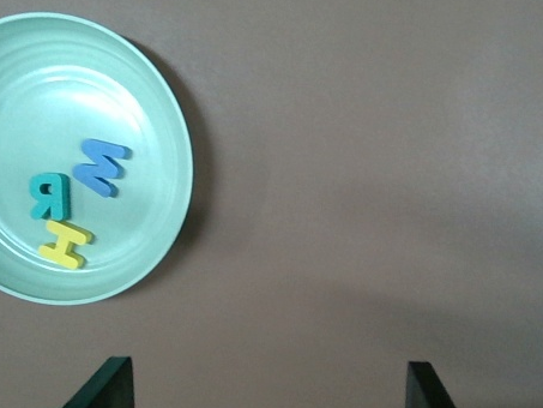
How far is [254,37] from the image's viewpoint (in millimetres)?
324

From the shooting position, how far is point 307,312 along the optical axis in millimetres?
348

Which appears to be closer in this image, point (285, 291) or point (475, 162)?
point (475, 162)

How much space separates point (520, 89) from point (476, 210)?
0.089 m

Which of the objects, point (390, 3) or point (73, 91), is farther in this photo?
point (73, 91)

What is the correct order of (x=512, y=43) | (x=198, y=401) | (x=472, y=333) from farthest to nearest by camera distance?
(x=198, y=401)
(x=472, y=333)
(x=512, y=43)

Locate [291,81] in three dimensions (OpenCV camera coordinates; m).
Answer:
(0.015, -0.086, 0.326)

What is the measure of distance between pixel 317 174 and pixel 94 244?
173 mm

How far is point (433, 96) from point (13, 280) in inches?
12.98

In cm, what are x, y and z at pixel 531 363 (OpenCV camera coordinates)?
(19.5, 11.9, 33.4)

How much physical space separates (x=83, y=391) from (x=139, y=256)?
0.691 ft

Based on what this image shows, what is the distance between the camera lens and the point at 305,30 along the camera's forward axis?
0.320 meters

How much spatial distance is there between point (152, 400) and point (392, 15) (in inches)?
13.37

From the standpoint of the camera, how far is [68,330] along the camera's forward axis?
0.370 m

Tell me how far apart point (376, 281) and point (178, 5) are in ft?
0.793

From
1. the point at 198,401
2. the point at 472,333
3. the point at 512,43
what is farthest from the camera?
the point at 198,401

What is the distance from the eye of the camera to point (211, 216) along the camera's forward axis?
13.58 inches

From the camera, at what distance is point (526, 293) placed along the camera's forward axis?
32.8 centimetres

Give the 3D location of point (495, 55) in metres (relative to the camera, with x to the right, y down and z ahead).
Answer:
(0.153, -0.101, 0.308)

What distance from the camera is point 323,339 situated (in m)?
0.349

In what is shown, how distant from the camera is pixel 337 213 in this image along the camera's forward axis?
13.18 inches

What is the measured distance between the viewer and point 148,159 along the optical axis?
338 millimetres

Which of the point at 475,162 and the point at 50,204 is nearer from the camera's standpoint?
the point at 475,162
